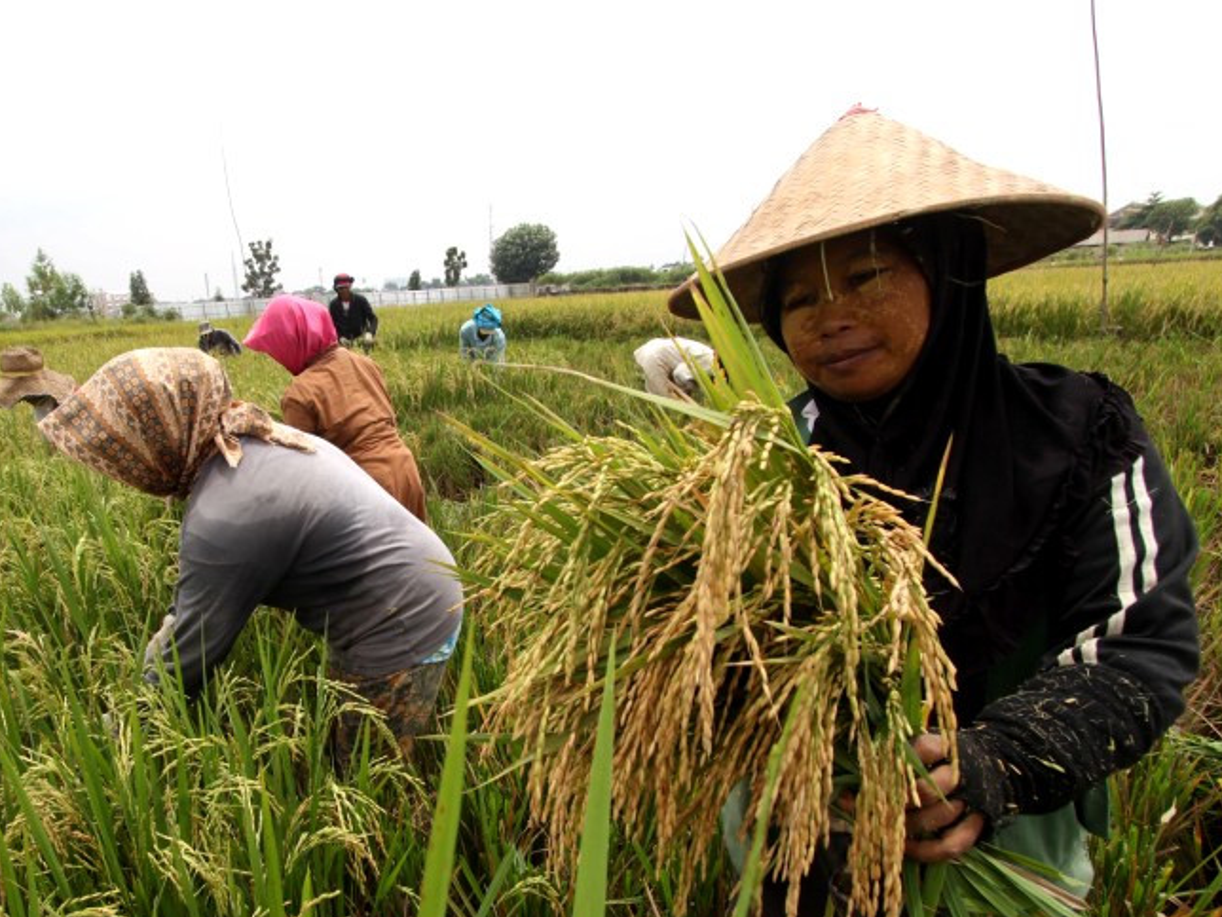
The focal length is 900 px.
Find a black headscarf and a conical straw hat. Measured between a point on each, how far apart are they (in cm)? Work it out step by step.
Black headscarf: pixel (989, 447), depth ≈ 92.1 cm
Conical straw hat: pixel (883, 194), depth ≈ 84.1 cm
Offset across the image ≈ 26.6 cm
Depth offset = 92.1 - 84.1 = 8.0 cm
Straight-line distance = sqrt(offset across the image^2 + depth offset^2) = sqrt(26.6^2 + 8.0^2) = 27.8 cm
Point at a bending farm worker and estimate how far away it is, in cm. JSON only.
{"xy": [268, 534], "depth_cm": 155.6}
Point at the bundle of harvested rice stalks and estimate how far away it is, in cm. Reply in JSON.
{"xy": [729, 644], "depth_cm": 68.1}
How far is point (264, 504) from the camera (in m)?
1.557
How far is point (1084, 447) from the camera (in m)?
0.875
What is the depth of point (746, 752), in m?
0.695
